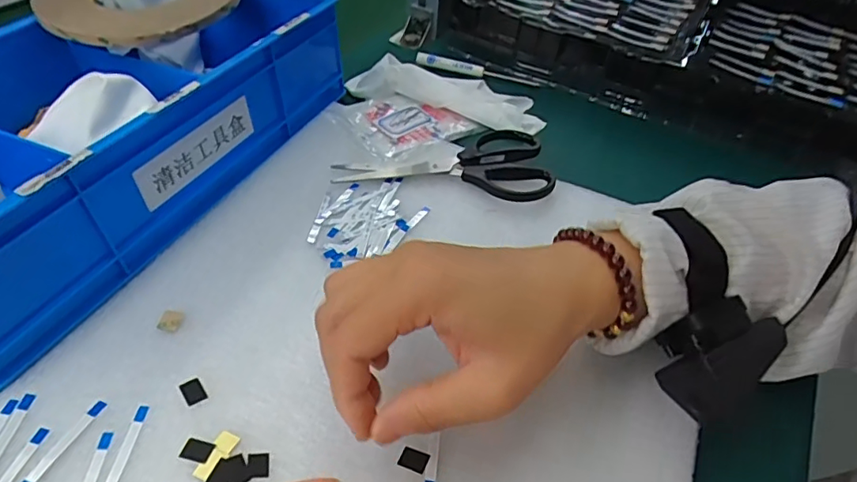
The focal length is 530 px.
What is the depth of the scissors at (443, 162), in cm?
41.7
